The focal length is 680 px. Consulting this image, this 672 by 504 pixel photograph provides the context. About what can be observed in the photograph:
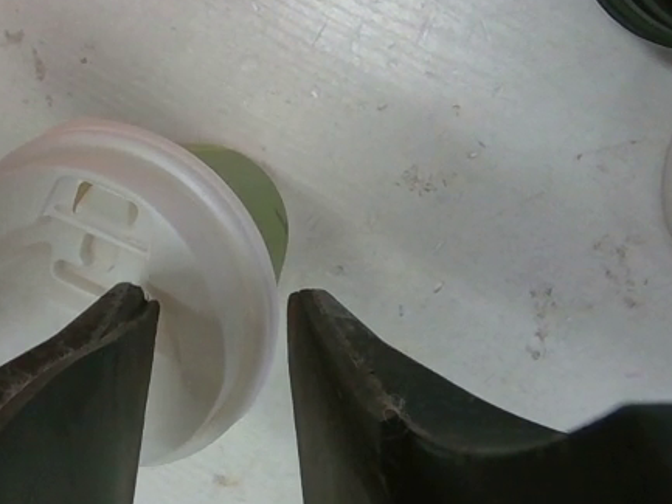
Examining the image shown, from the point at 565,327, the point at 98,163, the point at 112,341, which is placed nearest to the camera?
the point at 112,341

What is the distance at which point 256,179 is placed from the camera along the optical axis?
0.842 ft

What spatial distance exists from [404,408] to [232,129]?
0.642 feet

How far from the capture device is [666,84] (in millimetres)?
245

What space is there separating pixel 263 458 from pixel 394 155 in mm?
140

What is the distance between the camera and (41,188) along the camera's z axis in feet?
0.465

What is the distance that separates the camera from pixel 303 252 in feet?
0.883

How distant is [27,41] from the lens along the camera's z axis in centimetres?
25.8

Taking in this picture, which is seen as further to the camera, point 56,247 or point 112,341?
point 56,247

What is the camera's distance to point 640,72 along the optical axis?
0.801ft

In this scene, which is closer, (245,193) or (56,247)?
(56,247)

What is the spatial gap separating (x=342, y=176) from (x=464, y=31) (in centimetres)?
6.7

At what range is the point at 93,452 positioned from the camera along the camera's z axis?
0.089 meters

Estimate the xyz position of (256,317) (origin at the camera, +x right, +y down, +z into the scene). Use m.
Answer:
(-0.018, 0.015, 0.153)

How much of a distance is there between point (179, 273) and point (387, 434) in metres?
0.084

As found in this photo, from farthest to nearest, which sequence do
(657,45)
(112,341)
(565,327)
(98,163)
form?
1. (565,327)
2. (657,45)
3. (98,163)
4. (112,341)

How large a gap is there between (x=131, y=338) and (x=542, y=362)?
0.192m

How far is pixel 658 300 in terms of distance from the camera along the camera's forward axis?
0.262m

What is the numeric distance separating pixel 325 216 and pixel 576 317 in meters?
0.099

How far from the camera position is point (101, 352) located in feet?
0.319

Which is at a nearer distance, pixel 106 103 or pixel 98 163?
pixel 98 163

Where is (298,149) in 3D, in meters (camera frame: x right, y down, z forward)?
(-0.015, -0.040, 0.260)

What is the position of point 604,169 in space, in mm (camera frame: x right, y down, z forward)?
(93, -29, 253)
